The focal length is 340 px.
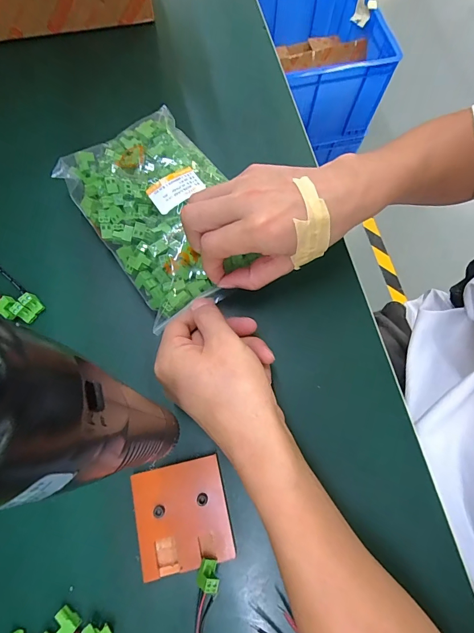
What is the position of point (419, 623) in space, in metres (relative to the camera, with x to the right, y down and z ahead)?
(0.108, 0.183, 0.205)

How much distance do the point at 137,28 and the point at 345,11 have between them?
864 mm

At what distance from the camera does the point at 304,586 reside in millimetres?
198

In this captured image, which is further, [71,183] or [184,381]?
[71,183]

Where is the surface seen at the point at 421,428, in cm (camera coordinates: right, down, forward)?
(18.3, 11.1, 34.1)

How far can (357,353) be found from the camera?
32.3cm

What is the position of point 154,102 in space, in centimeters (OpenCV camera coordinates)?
(-10.8, -28.0, 45.3)

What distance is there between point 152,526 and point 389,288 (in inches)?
42.41

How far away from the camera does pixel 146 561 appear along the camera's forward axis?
0.859 ft

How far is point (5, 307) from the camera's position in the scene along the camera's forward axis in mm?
320

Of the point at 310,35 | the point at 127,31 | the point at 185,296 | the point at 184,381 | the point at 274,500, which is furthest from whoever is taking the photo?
the point at 310,35

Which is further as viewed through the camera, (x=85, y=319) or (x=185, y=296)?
(x=85, y=319)

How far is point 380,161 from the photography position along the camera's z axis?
0.274m

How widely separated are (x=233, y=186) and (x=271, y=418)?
0.562 feet

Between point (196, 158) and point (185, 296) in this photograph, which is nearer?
point (185, 296)

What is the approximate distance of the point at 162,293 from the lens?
309 millimetres

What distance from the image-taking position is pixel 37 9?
0.418m

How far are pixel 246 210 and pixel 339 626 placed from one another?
258mm

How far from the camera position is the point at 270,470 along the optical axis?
0.212 m

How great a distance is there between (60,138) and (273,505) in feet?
1.602

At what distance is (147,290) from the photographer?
0.310 meters

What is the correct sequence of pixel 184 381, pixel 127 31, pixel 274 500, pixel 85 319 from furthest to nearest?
pixel 127 31 > pixel 85 319 > pixel 184 381 > pixel 274 500

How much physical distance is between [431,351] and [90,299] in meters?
0.372
